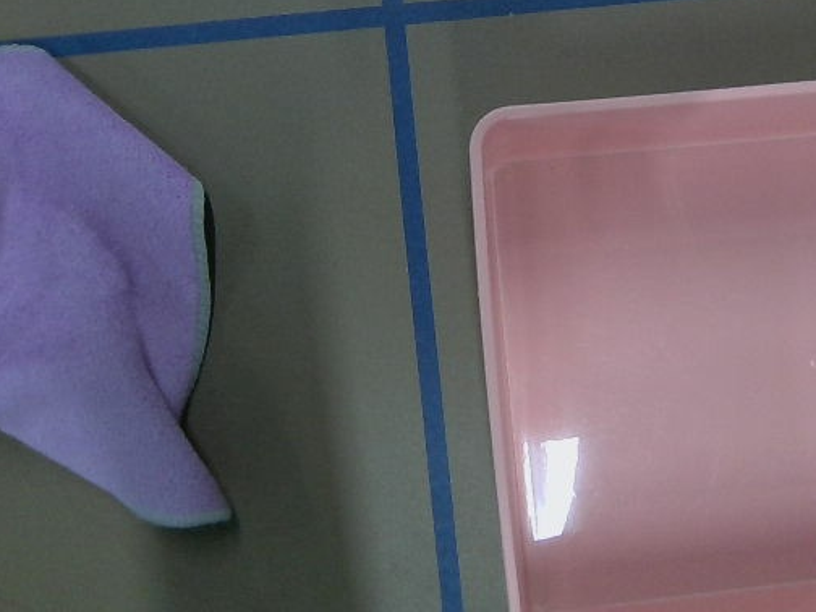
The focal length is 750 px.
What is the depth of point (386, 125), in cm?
36.6
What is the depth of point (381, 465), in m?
0.363
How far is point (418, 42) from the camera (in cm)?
36.7
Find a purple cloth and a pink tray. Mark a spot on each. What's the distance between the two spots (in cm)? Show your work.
Purple cloth: pixel (88, 271), depth ≈ 34.3 cm
Pink tray: pixel (742, 284), depth ≈ 36.8 cm
Offset across the image ≈ 30.8 cm
Depth offset = 36.8 - 34.3 = 2.5 cm
Total distance = √(offset across the image² + depth offset²) = √(30.8² + 2.5²) = 30.9 cm
